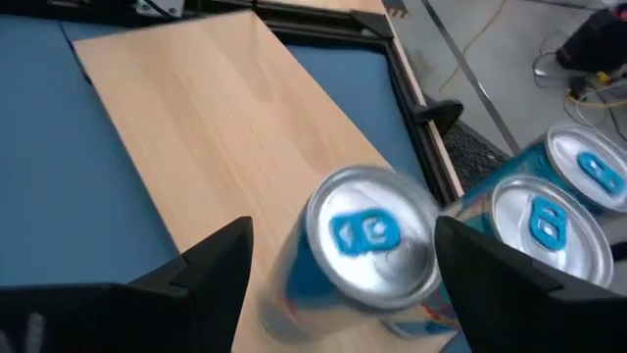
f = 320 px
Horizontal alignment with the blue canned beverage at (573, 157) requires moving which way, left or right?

right

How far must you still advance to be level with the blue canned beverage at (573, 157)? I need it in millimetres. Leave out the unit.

47

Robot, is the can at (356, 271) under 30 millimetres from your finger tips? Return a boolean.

true

